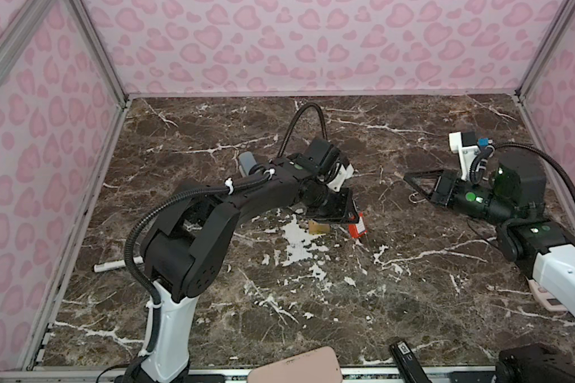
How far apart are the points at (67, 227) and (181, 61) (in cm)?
50.8
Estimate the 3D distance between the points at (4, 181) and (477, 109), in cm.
114.7
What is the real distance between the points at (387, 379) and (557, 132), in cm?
78.1
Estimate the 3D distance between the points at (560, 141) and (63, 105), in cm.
125.6
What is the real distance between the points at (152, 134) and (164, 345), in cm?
66.4
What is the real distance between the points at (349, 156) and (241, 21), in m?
0.443
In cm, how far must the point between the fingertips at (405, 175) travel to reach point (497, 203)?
16.9
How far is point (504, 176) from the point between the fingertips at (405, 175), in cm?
19.0
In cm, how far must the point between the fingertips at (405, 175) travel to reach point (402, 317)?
29.1
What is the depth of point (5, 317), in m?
0.804
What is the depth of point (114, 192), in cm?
102.8
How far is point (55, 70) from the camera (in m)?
0.968
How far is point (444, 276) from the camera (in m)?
0.890
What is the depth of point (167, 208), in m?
0.483
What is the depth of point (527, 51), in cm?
115.6
